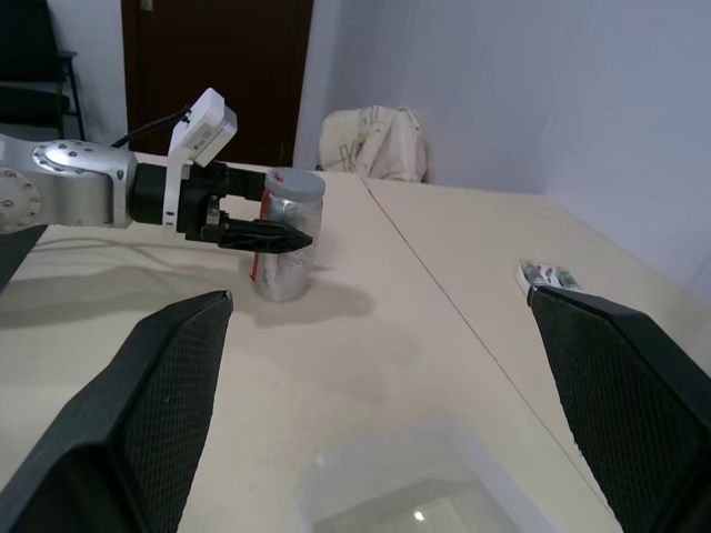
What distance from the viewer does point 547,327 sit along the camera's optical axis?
95 millimetres

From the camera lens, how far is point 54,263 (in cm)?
39.8

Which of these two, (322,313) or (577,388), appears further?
(322,313)

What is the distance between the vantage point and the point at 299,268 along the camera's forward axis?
1.311 feet

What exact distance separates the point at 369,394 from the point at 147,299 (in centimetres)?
20.9

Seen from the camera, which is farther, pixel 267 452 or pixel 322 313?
pixel 322 313

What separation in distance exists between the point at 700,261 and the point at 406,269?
0.460 metres

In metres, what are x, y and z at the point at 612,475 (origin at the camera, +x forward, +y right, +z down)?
(0.072, 0.044, 0.035)

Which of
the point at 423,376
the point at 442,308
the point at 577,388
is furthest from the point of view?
the point at 442,308

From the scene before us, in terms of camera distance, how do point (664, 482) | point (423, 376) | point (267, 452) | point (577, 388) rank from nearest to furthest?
point (664, 482)
point (577, 388)
point (267, 452)
point (423, 376)

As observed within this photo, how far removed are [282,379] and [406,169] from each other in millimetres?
979

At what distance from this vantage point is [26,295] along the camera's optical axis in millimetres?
355

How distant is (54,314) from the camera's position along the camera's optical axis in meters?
0.344

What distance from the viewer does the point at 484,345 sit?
42.0 cm

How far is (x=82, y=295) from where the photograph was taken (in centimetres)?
36.9

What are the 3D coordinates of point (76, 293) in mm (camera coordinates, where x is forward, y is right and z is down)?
(369, -230, 24)

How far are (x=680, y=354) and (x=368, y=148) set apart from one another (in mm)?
1319

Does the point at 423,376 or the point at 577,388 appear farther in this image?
the point at 423,376

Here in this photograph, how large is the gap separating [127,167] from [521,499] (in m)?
0.352

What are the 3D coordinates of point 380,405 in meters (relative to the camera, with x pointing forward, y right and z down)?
(0.328, 0.025, 0.106)

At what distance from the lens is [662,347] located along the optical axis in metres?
0.068

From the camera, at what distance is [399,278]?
0.500 meters

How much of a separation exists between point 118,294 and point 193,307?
1.117 feet
